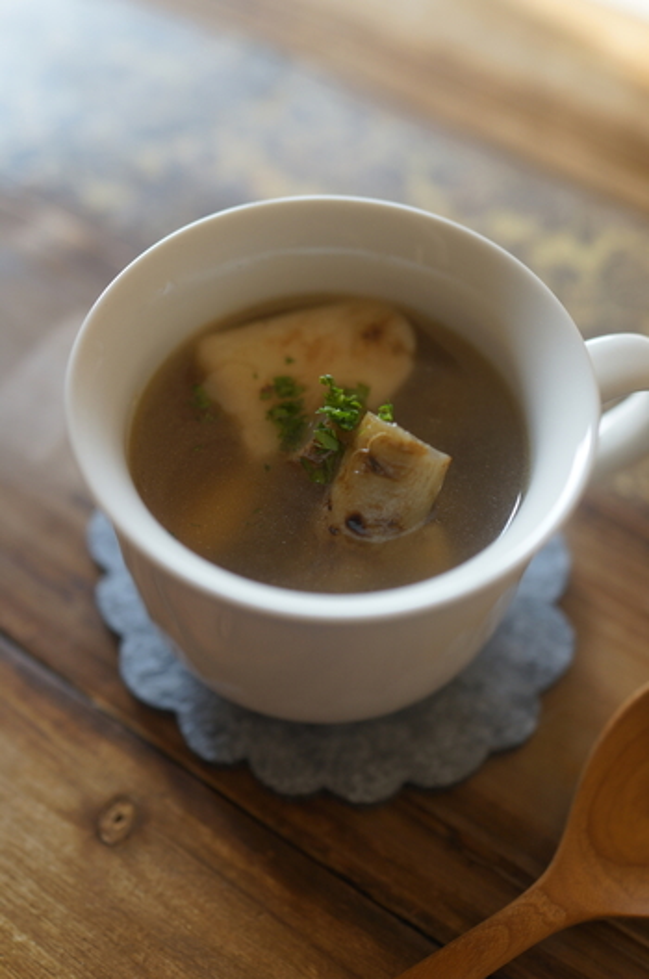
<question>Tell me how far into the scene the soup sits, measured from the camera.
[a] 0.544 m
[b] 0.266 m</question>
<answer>b</answer>
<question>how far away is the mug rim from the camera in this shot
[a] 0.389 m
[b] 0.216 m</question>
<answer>b</answer>
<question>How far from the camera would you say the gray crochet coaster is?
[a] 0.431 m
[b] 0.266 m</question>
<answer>b</answer>
